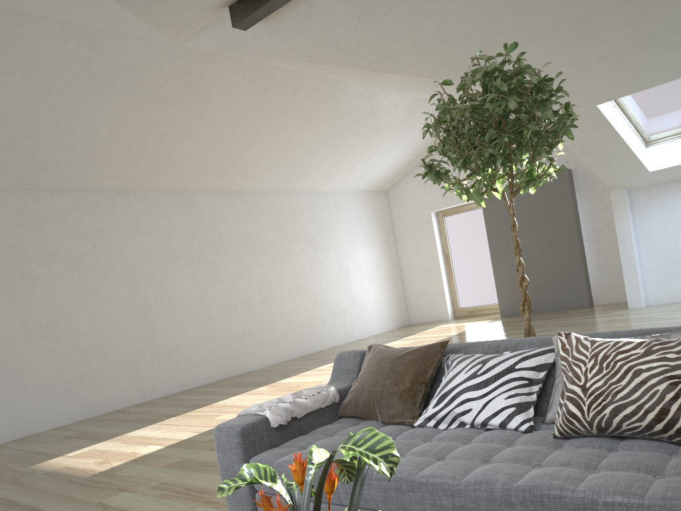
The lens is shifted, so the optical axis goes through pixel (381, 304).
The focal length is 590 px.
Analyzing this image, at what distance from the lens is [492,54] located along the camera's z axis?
226 inches

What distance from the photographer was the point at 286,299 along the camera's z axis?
972 centimetres

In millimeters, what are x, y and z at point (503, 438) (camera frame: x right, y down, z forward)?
(431, 475, 2088)

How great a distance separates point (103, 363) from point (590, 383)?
22.4 feet

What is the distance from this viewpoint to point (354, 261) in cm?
1109

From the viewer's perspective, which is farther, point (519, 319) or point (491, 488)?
point (519, 319)

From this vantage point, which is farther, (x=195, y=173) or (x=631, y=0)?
(x=195, y=173)

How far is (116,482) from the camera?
3994 millimetres

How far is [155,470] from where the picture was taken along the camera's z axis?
411 centimetres

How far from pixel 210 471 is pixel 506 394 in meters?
2.40

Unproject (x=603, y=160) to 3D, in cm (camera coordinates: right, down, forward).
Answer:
(284, -185, 755)

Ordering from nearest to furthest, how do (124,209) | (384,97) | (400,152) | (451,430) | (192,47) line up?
(451,430), (192,47), (124,209), (384,97), (400,152)

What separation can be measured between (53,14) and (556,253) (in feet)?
24.8

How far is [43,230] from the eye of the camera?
696 centimetres

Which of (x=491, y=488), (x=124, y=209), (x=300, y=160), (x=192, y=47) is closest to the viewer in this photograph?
(x=491, y=488)

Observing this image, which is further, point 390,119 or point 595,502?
point 390,119

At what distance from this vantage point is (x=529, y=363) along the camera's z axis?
2.29m

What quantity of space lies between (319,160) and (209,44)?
372 cm

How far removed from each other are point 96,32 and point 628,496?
5.79m

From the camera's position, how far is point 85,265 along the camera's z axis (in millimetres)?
7286

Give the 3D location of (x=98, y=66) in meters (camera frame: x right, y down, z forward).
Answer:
(-2.72, -2.29, 5.68)

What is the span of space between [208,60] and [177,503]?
4814mm

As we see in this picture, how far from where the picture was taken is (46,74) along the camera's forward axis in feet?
18.0
